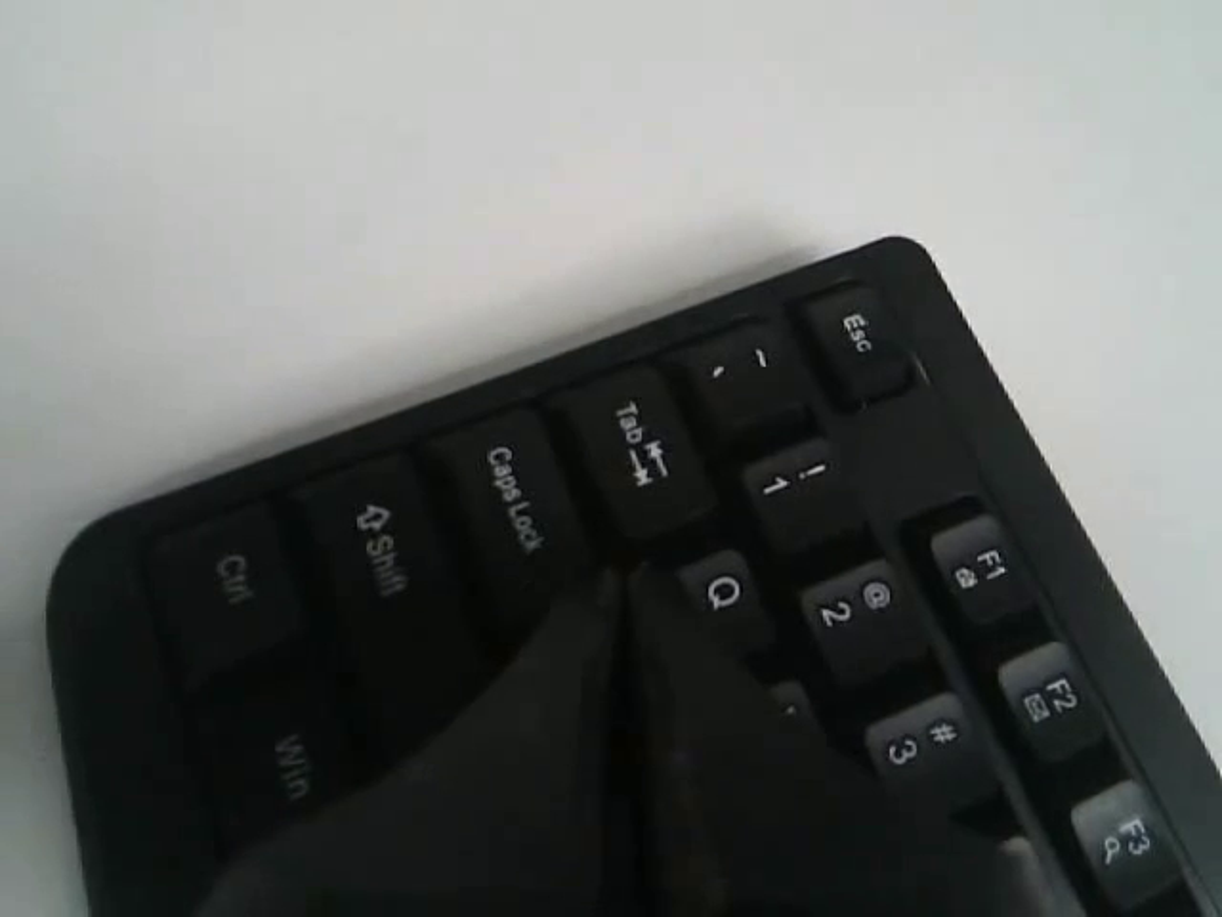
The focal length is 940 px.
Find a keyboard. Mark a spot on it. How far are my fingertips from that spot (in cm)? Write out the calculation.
Where the fingertips would meet: pixel (621, 686), depth ≈ 12.0 cm
Keyboard: pixel (808, 444), depth ≈ 13.6 cm
Ahead = object depth − fingertip depth = 13.6 − 12.0 = 1.6 cm
Right of the fingertips ≈ 2.7 cm
Down from the fingertips ≈ -3.1 cm
Straight-line distance = √(ahead² + right² + down²) = √(1.6² + 2.7² + (-3.1)²) = 4.4 cm
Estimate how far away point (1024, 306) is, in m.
0.170
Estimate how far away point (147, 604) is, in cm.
12.5
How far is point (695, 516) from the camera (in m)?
0.131
